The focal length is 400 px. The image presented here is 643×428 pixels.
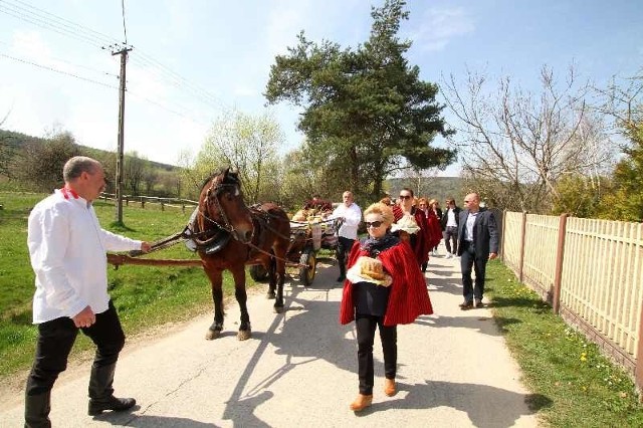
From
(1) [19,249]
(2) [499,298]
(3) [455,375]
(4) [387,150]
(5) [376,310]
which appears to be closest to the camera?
(5) [376,310]

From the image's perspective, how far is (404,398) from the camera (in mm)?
3660

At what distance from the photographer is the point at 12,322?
6.55 metres

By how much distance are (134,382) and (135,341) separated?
1309 millimetres

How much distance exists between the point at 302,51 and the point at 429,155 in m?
8.72

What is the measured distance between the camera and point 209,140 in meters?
34.5

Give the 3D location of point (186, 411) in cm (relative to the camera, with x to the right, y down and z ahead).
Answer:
(-117, 171, 342)

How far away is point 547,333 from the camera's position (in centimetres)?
543

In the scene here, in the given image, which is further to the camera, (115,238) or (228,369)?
(228,369)

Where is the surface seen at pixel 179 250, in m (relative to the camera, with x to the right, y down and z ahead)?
(-4.58, 1.18, 12.74)

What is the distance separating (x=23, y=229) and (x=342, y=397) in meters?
18.1

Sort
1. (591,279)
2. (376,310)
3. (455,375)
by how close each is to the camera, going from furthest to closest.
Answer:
(591,279) > (455,375) > (376,310)

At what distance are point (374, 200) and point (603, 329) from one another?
701 inches

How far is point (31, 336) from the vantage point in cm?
581

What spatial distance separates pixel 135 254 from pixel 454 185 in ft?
159

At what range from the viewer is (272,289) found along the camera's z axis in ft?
23.9

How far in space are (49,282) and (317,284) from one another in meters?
6.22

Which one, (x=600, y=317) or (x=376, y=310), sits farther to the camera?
(x=600, y=317)

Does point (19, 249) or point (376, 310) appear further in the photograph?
point (19, 249)

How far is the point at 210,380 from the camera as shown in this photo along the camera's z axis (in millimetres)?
3996

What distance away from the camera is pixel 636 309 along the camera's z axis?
161 inches

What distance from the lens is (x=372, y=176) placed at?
2275 centimetres

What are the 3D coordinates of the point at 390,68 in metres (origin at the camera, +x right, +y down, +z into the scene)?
(3.55, -7.50, 20.41)
